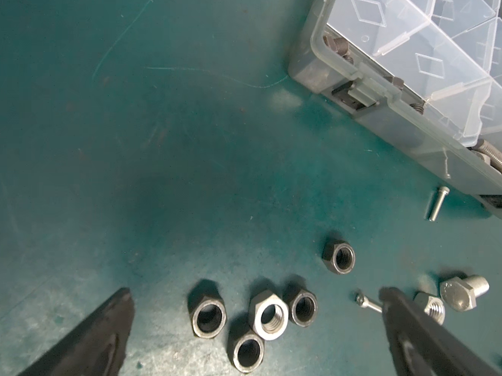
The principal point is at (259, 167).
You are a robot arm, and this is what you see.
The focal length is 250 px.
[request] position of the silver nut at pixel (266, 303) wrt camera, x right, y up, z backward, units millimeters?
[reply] (7, -84, -162)
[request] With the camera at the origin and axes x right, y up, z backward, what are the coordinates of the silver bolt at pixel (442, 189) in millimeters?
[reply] (184, -24, -250)
